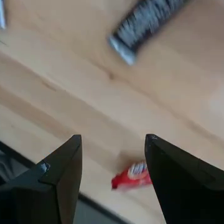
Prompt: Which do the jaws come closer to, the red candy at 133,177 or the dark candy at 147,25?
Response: It's the dark candy that's closer.

